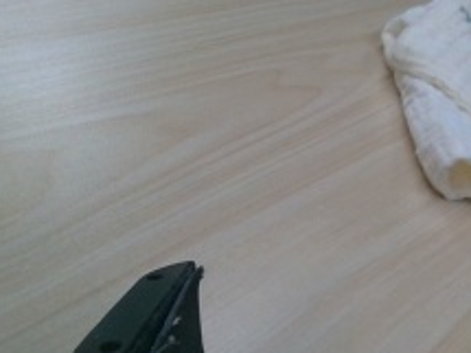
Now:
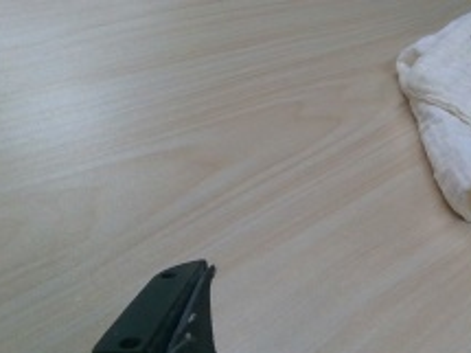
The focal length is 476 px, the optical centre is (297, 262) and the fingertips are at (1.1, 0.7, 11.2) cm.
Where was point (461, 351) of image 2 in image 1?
[435, 334]
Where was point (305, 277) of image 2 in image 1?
[275, 252]
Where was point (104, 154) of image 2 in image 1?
[63, 115]
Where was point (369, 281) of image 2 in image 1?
[342, 258]
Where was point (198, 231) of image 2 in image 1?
[163, 200]
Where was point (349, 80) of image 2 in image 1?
[332, 49]
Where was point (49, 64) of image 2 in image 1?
[7, 17]
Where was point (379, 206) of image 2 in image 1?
[356, 181]
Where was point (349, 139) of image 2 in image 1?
[329, 110]
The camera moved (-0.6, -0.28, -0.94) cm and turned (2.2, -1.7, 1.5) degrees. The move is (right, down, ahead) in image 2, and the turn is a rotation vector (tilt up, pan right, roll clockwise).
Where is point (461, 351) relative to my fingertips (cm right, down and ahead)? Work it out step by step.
Match in image 1: (435, 334)
Lens distortion: small
With the camera's turn undone = (435, 334) rotated by (-2.2, 1.7, -1.5) degrees = (454, 350)
Disparity in x = 454 - 461 = -7 px, too small to triangulate
Estimated depth ≈ 17.5 cm
Right of the camera = (x - centre x) × depth / focal length = (461 - 297) × 17.5 / 476 = 6.0 cm
Down from the camera = (y - centre y) × depth / focal length = (351 - 262) × 17.5 / 476 = 3.3 cm
From the fingertips = (right, down, depth) - fingertips = (6.0, 3.3, 17.5) - (1.1, 0.7, 11.2) = (4.9, 2.6, 6.3) cm
Between the fingers? no
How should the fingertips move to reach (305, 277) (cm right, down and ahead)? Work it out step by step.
Match in image 1: (275, 252)
Lens distortion: small
With the camera's turn undone = (275, 252) rotated by (-2.2, 1.7, -1.5) degrees = (289, 271)
Disparity in x = 289 - 305 = -16 px
Pixels from centre = 289 - 297 = -8 px
Depth = (focal length × move right - pixels from centre × move ahead) / disparity = (476 × (-0.6) - (-8) × (-0.94)) / (-16) = (-285.6 - 7.52) / (-16) = -293.12 / (-16) = 18.3 cm
Right of the camera = (x - centre x) × depth / focal length = (305 - 297) × 18.3 / 476 = 0.3 cm
Down from the camera = (y - centre y) × depth / focal length = (277 - 262) × 18.3 / 476 = 0.6 cm
From the fingertips = (right, down, depth) - fingertips = (0.3, 0.6, 18.3) - (1.1, 0.7, 11.2) = (-0.8, -0.1, 7.1) cm
Between the fingers? no
